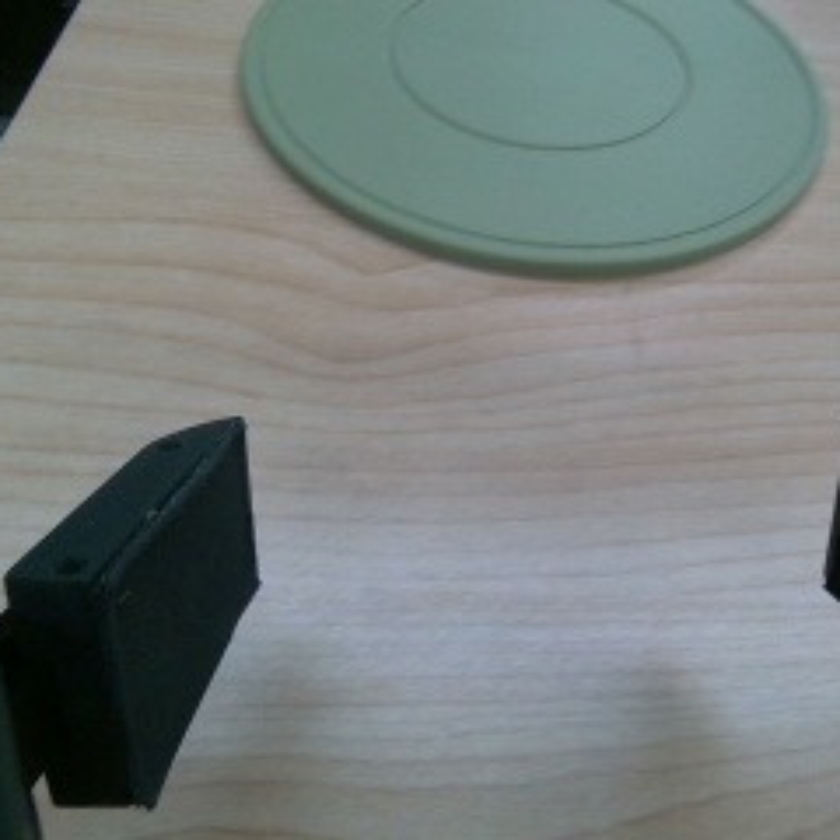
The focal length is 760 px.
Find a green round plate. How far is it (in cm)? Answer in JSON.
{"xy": [554, 134], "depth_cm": 19.0}
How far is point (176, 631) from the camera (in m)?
0.074
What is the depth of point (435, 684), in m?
0.119
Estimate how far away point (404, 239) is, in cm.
16.9
